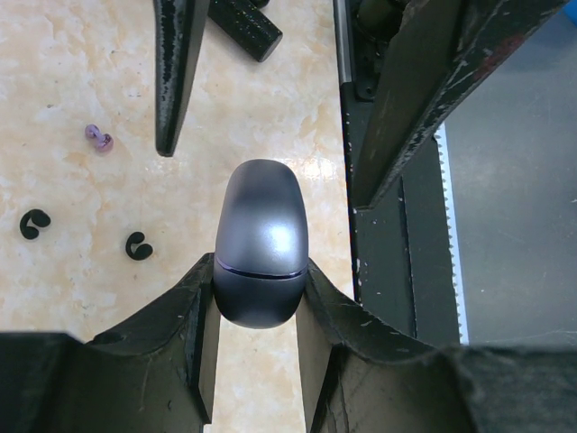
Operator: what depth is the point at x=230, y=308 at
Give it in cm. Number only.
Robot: 10.6
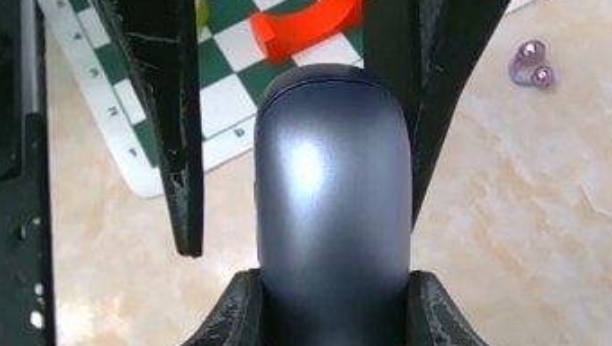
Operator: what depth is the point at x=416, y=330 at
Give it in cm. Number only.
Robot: 11.3
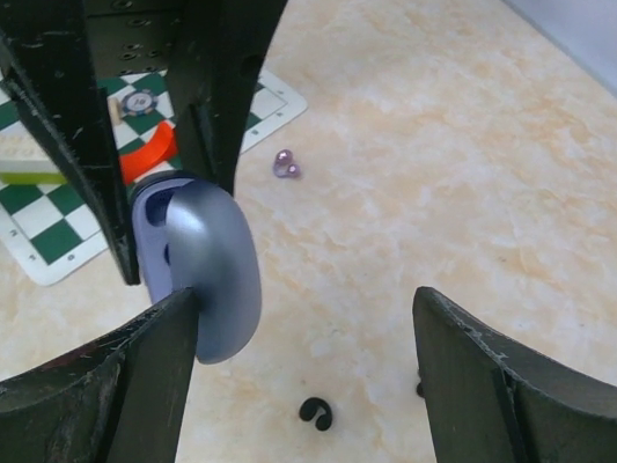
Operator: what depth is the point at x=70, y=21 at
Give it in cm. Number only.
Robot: 11.6
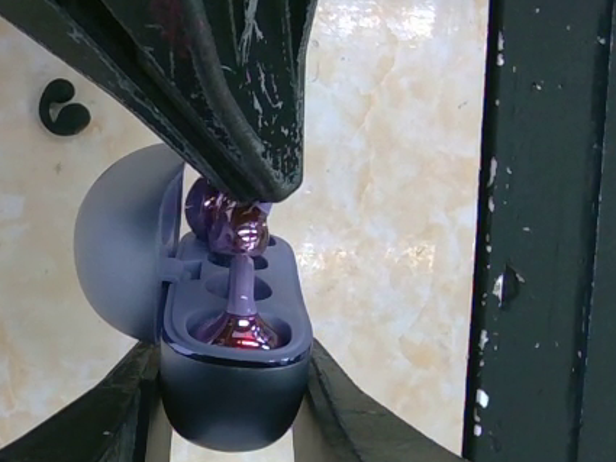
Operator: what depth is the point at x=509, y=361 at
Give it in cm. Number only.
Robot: 36.3
